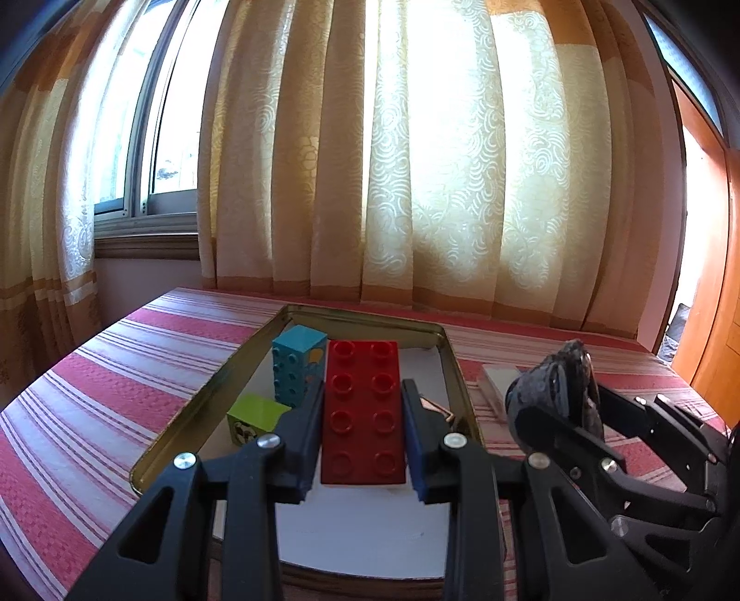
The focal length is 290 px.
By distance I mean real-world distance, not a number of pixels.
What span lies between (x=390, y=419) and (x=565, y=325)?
0.601m

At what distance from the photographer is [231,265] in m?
0.492

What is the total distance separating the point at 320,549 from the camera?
0.118 meters

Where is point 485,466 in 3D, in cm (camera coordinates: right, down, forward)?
(3.4, 4.1, 6.3)

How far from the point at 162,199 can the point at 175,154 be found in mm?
135

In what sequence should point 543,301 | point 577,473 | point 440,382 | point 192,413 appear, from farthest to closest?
1. point 543,301
2. point 440,382
3. point 192,413
4. point 577,473

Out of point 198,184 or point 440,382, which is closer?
point 440,382

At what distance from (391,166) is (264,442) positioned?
421 mm

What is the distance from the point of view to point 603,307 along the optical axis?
1.561ft

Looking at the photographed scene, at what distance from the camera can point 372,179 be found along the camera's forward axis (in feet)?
1.338

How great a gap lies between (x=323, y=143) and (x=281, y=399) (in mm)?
377

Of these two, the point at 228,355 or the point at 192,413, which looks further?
the point at 228,355

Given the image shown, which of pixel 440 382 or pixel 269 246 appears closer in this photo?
pixel 440 382

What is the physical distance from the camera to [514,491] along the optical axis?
0.061 meters

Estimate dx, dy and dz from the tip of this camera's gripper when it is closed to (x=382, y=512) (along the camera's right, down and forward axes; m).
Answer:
(0.013, 0.089, 0.016)

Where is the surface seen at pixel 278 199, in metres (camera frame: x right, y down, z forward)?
(-0.139, -0.194, 0.426)

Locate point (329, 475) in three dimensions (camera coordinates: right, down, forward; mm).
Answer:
(-12, 56, 88)

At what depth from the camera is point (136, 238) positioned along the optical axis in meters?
0.519

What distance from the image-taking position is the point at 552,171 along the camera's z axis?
0.372 m

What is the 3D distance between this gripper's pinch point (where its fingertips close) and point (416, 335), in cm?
21.9

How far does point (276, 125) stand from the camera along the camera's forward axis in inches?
14.54

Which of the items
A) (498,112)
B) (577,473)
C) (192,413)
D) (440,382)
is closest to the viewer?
(577,473)

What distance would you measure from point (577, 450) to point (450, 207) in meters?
0.446

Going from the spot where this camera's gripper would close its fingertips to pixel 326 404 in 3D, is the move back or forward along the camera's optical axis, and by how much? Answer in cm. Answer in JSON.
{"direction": "back", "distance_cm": 2.8}

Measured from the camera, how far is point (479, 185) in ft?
1.309

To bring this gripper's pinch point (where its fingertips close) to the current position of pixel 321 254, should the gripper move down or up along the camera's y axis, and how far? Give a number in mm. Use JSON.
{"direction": "up", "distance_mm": 139}

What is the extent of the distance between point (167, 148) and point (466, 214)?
798 mm
